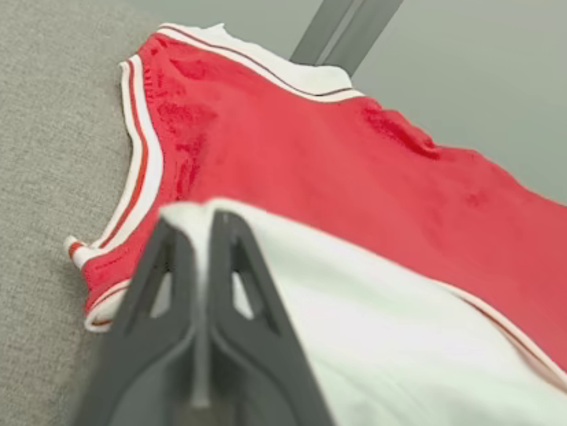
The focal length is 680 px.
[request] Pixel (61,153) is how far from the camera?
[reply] 29.7 centimeters
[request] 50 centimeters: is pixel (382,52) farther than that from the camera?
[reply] yes
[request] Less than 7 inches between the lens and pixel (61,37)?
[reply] no
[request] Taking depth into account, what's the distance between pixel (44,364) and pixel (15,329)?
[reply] 1.7 centimeters
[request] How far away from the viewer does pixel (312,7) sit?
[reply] 78.1 centimeters
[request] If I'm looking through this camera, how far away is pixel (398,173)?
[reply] 43.4 centimeters
